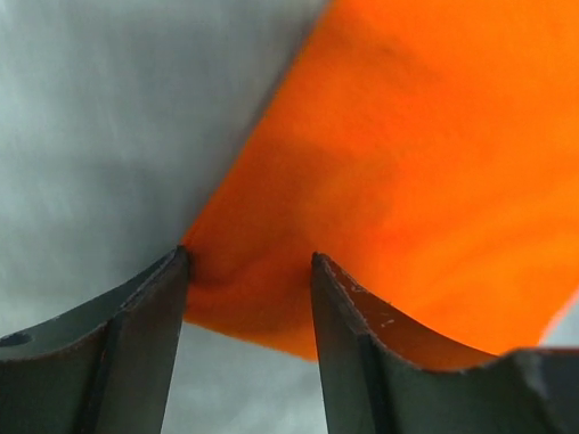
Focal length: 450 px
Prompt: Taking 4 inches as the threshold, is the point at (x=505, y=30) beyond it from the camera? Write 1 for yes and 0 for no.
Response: 1

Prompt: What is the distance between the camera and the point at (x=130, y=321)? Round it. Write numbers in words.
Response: three inches

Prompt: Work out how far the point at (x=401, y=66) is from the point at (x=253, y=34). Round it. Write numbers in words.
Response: two inches

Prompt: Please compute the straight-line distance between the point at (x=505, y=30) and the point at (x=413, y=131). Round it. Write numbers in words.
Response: two inches

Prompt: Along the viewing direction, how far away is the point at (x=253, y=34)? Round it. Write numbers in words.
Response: five inches

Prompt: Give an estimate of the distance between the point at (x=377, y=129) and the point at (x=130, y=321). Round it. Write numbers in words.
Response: four inches

